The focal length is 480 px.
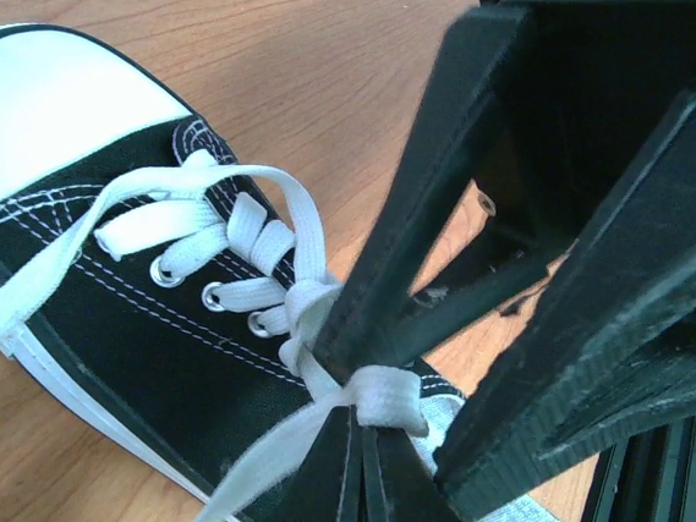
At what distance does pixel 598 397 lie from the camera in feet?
0.253

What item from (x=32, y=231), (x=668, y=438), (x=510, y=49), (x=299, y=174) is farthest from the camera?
(x=668, y=438)

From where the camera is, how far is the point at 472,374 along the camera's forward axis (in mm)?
221

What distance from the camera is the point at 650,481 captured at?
0.248 m

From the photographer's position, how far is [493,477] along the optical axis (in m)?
0.070

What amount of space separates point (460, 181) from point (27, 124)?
123 mm

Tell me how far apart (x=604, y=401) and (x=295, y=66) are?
8.93 inches

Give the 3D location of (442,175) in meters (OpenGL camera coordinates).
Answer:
(0.017, 0.016, -0.088)

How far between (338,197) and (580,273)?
0.173 meters

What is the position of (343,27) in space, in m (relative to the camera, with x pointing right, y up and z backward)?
(-0.003, 0.139, -0.285)

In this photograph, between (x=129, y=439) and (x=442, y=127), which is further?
(x=129, y=439)

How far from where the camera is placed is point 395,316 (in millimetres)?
97

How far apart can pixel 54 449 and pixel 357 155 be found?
177 mm

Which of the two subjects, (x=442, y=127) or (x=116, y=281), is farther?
(x=116, y=281)

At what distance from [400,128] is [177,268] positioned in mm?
172

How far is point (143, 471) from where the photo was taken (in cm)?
14.8

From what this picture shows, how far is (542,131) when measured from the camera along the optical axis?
0.101 meters

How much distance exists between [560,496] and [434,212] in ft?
0.627

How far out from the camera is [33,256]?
13.0 cm

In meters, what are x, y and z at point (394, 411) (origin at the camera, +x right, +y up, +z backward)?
(0.008, -0.026, -0.083)

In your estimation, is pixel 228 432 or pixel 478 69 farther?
pixel 228 432

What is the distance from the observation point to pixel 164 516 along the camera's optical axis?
145 millimetres

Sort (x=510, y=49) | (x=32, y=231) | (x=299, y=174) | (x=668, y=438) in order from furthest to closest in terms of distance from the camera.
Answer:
(x=668, y=438)
(x=299, y=174)
(x=32, y=231)
(x=510, y=49)
